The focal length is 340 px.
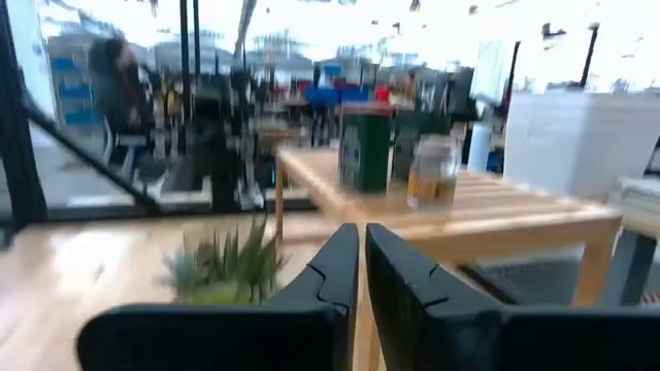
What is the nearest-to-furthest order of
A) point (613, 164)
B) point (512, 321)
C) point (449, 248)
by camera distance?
point (512, 321)
point (449, 248)
point (613, 164)

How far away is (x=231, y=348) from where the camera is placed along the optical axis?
0.04 meters

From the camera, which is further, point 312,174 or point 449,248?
point 312,174

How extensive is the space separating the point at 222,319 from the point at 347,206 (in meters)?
0.26

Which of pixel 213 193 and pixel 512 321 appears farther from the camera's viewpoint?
pixel 213 193

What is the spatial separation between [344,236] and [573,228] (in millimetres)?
289

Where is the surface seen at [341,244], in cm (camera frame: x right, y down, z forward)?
(0.3, 1.5, 8.6)

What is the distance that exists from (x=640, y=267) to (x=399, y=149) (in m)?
1.33

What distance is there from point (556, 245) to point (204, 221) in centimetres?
59.6

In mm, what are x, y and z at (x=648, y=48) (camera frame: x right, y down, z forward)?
(3033, -1300, 3149)

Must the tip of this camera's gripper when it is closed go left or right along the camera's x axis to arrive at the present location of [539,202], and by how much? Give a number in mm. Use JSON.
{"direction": "right", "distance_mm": 203}

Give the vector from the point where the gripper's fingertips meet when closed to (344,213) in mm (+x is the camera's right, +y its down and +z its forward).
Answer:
(3, 4, 165)

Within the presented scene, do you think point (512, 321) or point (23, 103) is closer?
point (512, 321)

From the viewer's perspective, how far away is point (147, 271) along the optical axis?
0.48 meters

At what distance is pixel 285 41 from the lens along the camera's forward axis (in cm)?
323.9

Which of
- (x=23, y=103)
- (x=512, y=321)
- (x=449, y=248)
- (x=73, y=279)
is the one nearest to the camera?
(x=512, y=321)

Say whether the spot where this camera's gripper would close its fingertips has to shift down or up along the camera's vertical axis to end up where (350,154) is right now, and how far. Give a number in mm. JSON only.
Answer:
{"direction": "up", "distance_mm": 50}

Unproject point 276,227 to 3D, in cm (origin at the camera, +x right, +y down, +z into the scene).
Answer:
(-9.4, 7.6, 61.5)

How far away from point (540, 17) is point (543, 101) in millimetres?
3088

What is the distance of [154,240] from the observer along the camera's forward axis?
0.58 metres

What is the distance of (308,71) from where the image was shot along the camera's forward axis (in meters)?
3.37

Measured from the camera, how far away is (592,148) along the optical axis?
100.8cm

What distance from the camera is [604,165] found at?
1.05 metres

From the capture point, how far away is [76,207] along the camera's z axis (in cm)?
65.8

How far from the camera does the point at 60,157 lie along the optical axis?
674 mm

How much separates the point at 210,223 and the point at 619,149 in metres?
1.23

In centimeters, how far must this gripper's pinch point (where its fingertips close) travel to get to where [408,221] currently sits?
16.5
